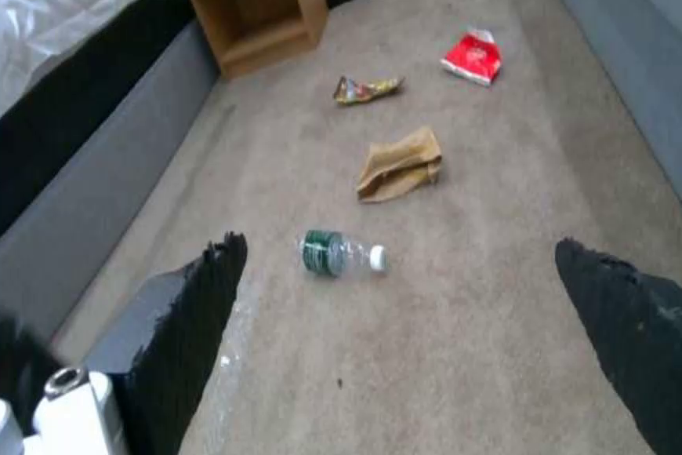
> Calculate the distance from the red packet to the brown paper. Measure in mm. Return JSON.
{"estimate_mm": 368}
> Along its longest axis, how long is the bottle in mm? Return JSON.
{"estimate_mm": 161}
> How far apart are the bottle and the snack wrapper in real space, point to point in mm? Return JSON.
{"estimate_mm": 539}
